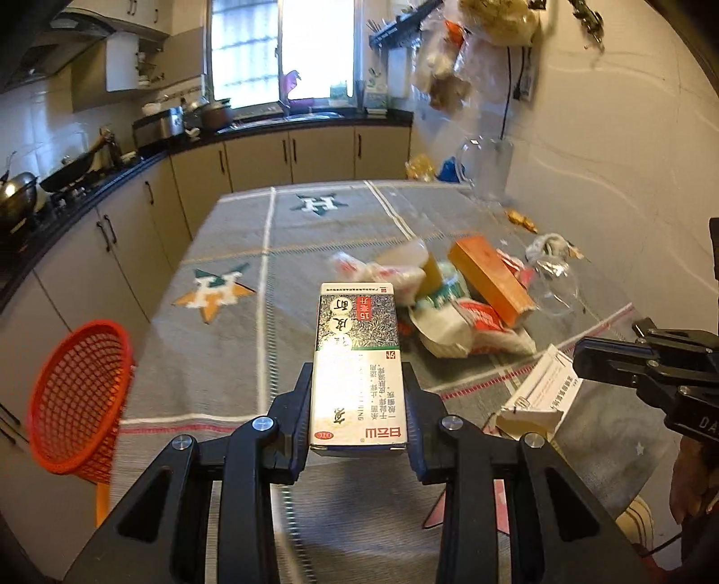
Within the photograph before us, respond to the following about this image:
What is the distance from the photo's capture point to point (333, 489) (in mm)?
149

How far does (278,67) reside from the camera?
4.623 feet

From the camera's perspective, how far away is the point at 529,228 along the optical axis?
0.456 metres

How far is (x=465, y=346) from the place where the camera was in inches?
8.20

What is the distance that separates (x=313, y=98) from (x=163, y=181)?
1193 millimetres

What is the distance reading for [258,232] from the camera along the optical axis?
1.323ft

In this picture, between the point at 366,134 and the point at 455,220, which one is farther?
the point at 366,134

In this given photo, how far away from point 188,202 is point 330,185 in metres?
1.310

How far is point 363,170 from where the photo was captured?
4.941 feet

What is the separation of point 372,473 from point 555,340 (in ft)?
0.787

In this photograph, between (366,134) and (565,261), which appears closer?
(565,261)

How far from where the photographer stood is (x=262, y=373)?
0.217m

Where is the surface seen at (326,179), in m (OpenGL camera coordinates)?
(-0.183, 0.697, -1.501)

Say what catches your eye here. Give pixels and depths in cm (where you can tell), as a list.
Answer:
- green-and-white medicine box [357,360]: 10.5 cm
- red mesh basket [79,395]

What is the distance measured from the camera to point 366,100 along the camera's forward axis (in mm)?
1563

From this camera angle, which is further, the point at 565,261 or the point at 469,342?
the point at 565,261

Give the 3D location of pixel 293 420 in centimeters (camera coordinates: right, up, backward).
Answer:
(-2.1, -4.0, -8.2)

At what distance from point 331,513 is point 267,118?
80.78 inches
